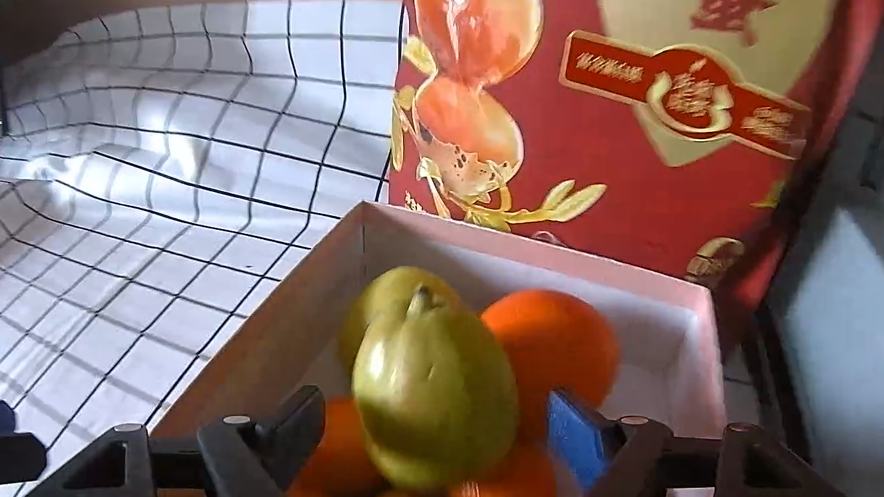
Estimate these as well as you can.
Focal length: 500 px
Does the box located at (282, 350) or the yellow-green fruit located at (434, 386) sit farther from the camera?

The box is more distant.

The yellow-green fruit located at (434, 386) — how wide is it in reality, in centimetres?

Around 5.1 centimetres across.

